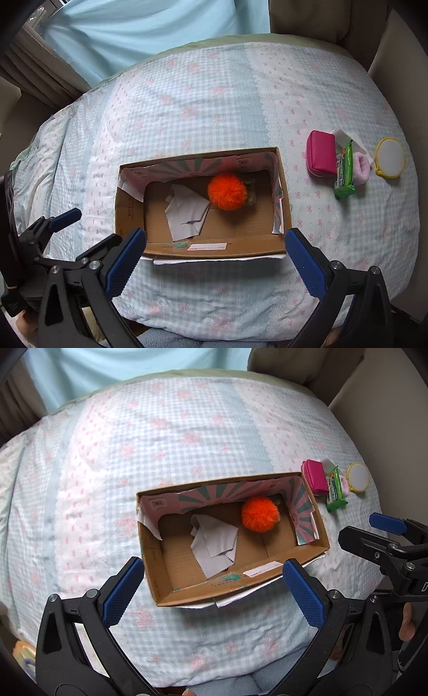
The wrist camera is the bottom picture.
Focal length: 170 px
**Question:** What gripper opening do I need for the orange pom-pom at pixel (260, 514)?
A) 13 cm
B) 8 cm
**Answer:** B)

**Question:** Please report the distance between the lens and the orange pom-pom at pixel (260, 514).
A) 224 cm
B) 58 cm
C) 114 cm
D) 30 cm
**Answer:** D)

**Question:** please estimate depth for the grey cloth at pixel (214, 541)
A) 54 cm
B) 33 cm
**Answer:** B)

